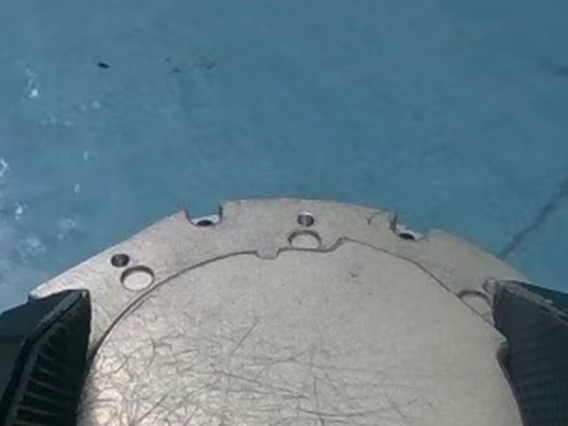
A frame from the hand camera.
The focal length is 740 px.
Q: In terms of depth, which comes first from the camera: the spot at pixel x=193, y=348 or the spot at pixel x=449, y=157? Answer in JSON.
A: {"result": "spot at pixel x=193, y=348"}
Q: Which is nearest the camera out of the spot at pixel x=454, y=309 and the spot at pixel x=27, y=99? Answer in JSON.
A: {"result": "spot at pixel x=454, y=309"}
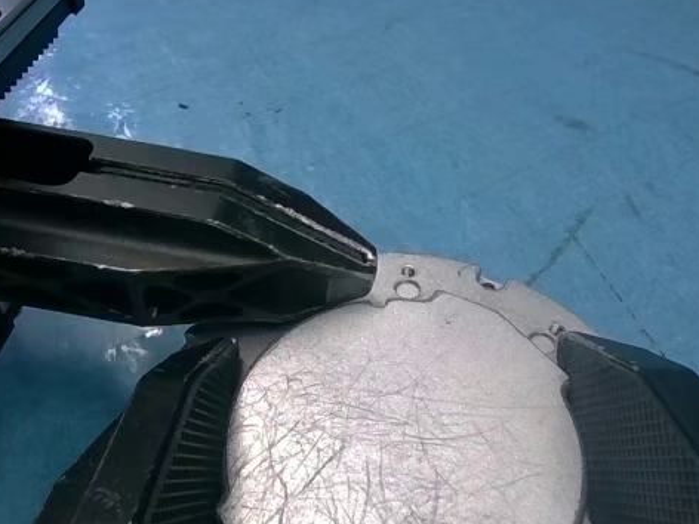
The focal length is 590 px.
Q: In terms of depth, which comes first from the camera: the spot at pixel x=517, y=73 or the spot at pixel x=606, y=342? Answer in JSON.
A: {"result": "spot at pixel x=606, y=342"}
Q: Which is nearest the camera out of the spot at pixel x=664, y=249 and the spot at pixel x=94, y=173? Answer in JSON.
A: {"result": "spot at pixel x=94, y=173"}
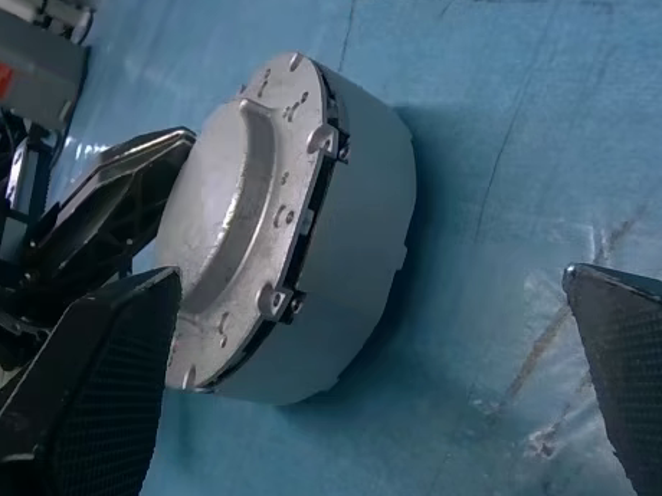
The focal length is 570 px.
Q: In terms of depth, which comes first from the camera: the spot at pixel x=510, y=383 or the spot at pixel x=12, y=324? Answer in JSON.
A: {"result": "spot at pixel x=510, y=383"}
Q: Which is nearest the camera out of the spot at pixel x=159, y=348 and the spot at pixel x=428, y=328? Answer in JSON.
A: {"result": "spot at pixel x=159, y=348"}
